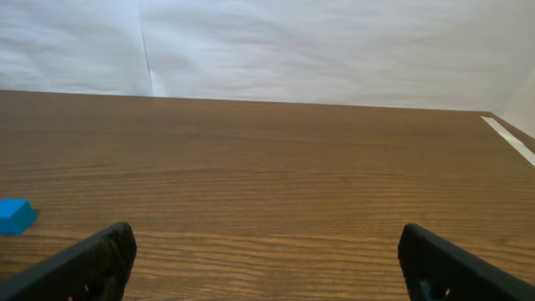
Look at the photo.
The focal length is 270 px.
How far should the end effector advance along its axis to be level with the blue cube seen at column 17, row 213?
14.6 centimeters along the approach axis.
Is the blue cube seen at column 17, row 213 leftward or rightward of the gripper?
Confirmed: left.
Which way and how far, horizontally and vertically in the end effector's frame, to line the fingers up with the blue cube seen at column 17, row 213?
Move 26.7 centimeters left and 12.0 centimeters down.
